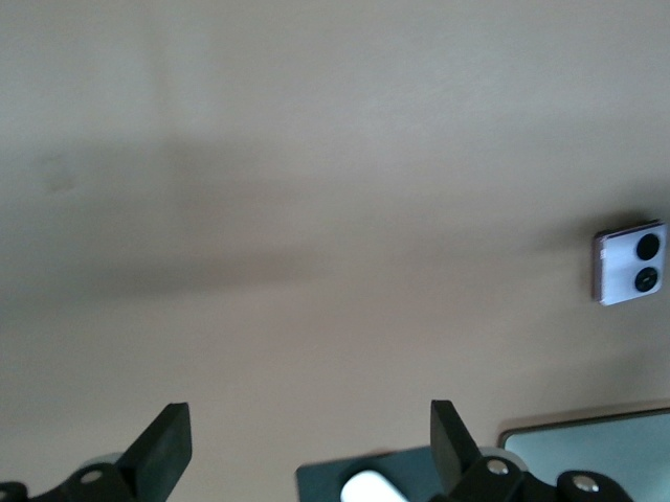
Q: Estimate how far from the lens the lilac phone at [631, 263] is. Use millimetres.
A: about 445 millimeters
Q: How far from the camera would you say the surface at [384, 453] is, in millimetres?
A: about 495 millimeters
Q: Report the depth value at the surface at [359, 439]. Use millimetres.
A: about 483 millimeters
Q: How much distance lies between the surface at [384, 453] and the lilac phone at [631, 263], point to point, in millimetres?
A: about 360 millimeters
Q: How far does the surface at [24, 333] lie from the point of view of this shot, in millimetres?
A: about 381 millimeters
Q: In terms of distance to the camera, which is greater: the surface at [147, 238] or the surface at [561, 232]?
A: the surface at [561, 232]
